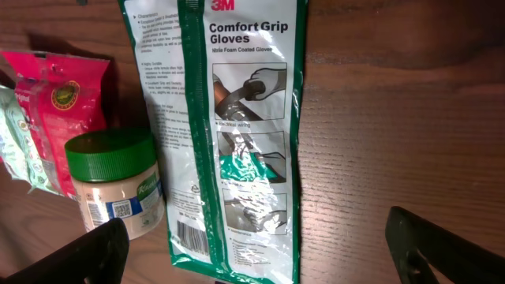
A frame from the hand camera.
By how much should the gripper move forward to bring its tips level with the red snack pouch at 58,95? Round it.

Roughly 0.15 m

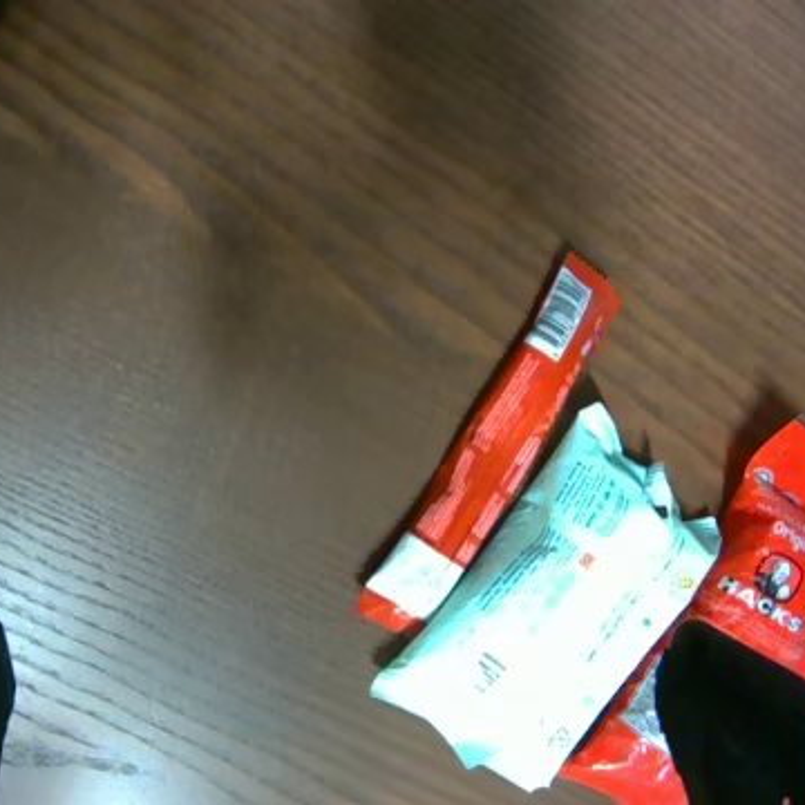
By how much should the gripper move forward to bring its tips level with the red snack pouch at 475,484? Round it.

Roughly 0.16 m

